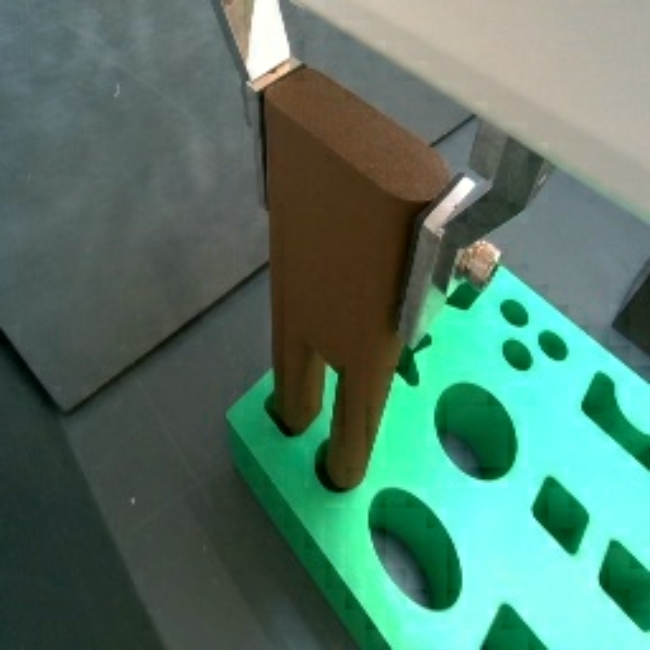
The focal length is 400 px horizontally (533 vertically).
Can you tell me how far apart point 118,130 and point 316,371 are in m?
0.21

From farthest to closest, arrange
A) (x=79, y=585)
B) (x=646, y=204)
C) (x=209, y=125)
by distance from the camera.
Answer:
(x=209, y=125) > (x=79, y=585) > (x=646, y=204)

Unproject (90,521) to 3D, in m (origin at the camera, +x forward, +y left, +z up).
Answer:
(0.238, 0.137, -0.088)

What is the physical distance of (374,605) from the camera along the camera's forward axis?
19.7 centimetres

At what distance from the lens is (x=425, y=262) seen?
0.367ft

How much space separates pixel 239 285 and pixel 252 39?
24.3 centimetres

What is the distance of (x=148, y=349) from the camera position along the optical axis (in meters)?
0.31

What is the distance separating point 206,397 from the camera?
11.98 inches

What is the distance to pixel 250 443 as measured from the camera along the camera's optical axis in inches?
9.23

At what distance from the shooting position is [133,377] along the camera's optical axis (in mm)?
308

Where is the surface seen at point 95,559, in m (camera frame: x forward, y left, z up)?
(0.216, 0.122, -0.095)

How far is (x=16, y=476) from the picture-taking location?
195mm

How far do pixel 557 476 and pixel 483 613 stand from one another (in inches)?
3.33

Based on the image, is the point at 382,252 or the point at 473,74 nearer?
the point at 473,74

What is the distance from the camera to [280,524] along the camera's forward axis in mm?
246

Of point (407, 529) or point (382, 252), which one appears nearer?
point (382, 252)

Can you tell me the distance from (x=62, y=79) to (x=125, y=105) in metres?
0.04

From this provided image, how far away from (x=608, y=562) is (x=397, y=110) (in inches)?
15.30

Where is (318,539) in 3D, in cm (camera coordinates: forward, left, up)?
(21.0, -0.1, -8.4)

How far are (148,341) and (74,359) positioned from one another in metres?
0.05

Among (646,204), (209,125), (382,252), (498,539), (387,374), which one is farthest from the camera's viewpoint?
(209,125)

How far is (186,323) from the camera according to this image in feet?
1.11

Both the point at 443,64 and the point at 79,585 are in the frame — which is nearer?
the point at 443,64
